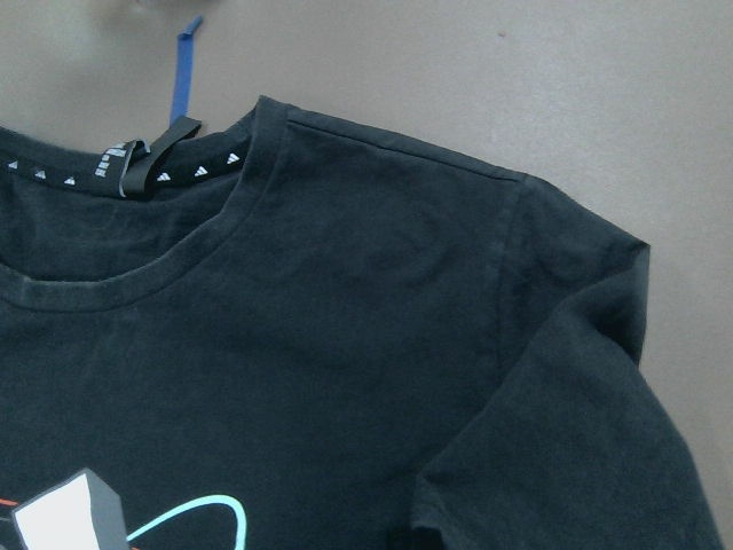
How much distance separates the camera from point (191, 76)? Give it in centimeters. Around 31.2 centimeters.
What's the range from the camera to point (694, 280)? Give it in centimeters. Close to 24.0 centimeters.
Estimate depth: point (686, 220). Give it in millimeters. 249 millimeters.
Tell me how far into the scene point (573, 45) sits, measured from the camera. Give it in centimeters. Close to 28.6 centimeters.
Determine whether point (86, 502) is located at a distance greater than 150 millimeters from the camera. yes
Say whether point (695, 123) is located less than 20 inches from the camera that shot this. yes
